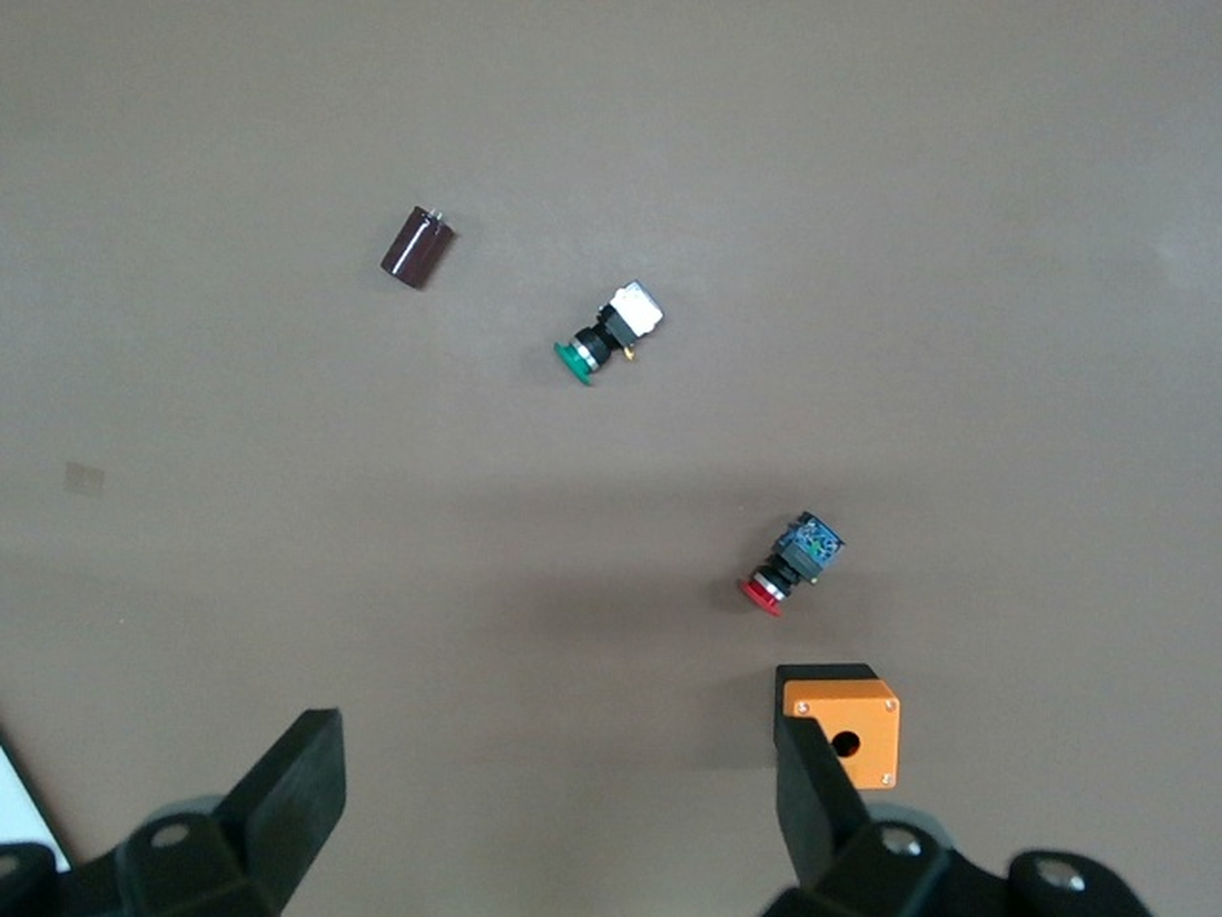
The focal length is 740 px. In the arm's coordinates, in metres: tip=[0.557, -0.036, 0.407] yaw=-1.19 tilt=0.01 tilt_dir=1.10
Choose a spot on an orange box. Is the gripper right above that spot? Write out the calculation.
Orange box: pixel (848, 719)
Where the gripper would land: (599, 481)
Offset right in the picture: about 0.180 m
Offset up in the picture: about -0.169 m
Picture right, in the arm's axes = (cos(yaw), sin(yaw)) = (cos(-1.19), sin(-1.19)) = (0.372, -0.928)
Picture up, in the arm's axes = (-sin(yaw), cos(yaw)) = (0.928, 0.372)
Move = offset right * picture right + offset up * picture up = 0.180 * (0.372, -0.928) + (-0.169) * (0.928, 0.372) = (-0.090, -0.230) m
Goal = tip + move = (0.557, -0.036) + (-0.090, -0.230) = (0.467, -0.266) m
Length of the move = sqrt((-0.090)^2 + (-0.230)^2) = 0.247 m
Lined up (within 0.02 m)? 0.247 >= 0.02, so no
